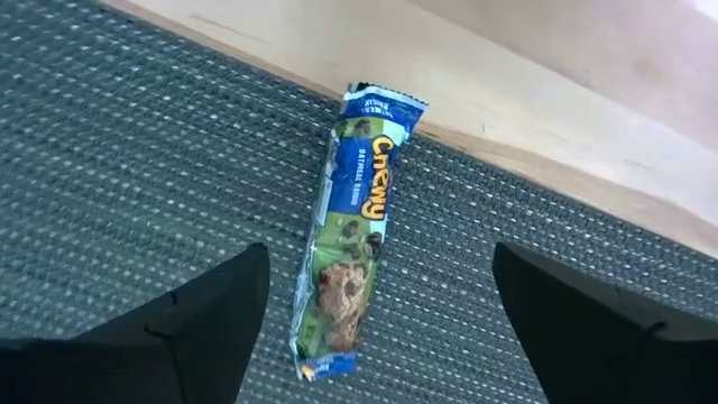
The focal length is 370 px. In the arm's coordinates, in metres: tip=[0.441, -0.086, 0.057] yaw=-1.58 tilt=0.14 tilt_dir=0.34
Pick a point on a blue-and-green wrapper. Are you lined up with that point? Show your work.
Blue-and-green wrapper: at (379, 113)
Where the gripper would land: (387, 223)
Error right in the image ~ -0.004 m
Error up in the image ~ 0.042 m
Image right, in the arm's axes = (cos(yaw), sin(yaw)) = (cos(-1.58), sin(-1.58)) = (-0.009, -1.000)
Image up, in the arm's axes = (-sin(yaw), cos(yaw)) = (1.000, -0.009)
Move = error right * image right + error up * image up = -0.004 * (-0.009, -1.000) + 0.042 * (1.000, -0.009) = (0.042, 0.004) m
Goal = tip + move = (0.441, -0.086) + (0.042, 0.004) = (0.483, -0.082) m
Length of the move = sqrt(0.042**2 + 0.004**2) = 0.042 m
Lined up (within 0.02 m)? 0.042 >= 0.02, so no
